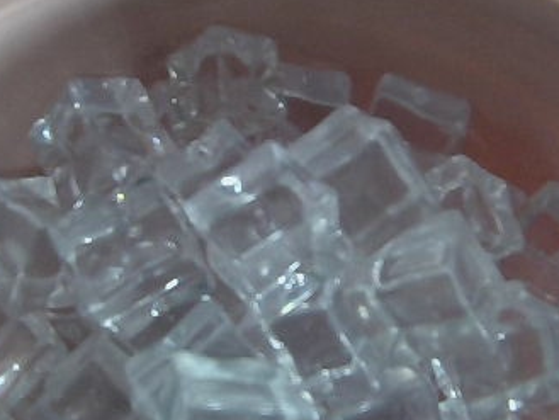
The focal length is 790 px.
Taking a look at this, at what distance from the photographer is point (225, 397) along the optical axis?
0.433 ft

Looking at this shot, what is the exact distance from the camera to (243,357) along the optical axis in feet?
0.498

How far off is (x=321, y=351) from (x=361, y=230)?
0.025 metres

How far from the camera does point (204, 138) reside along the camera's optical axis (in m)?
0.161

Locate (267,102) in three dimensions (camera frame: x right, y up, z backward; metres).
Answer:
(-0.003, 0.023, -0.168)

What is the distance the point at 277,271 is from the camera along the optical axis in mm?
150

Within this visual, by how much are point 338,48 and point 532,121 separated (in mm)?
45

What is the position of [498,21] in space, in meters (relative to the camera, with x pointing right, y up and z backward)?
(0.039, 0.033, -0.138)

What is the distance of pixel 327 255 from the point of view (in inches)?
5.99

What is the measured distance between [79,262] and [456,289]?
7.6cm

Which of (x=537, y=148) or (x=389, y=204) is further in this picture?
(x=537, y=148)

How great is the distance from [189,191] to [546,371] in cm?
8.2

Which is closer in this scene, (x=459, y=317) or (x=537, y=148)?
(x=459, y=317)

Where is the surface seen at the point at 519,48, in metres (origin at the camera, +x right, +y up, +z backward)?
(0.045, 0.030, -0.146)

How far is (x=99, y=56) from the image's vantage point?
0.154 metres

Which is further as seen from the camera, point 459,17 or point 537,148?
point 537,148

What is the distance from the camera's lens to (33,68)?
14.3 centimetres

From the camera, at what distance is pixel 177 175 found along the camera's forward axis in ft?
0.515

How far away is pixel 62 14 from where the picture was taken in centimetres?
12.5
